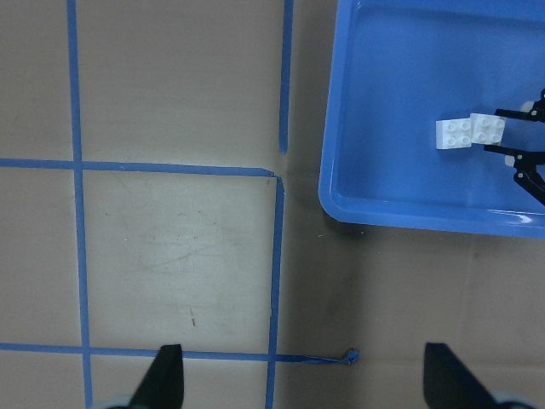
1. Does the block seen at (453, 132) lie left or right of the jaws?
right
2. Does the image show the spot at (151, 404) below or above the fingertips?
below
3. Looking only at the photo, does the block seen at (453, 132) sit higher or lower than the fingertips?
higher
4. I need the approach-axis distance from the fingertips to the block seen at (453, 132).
around 0.289 metres
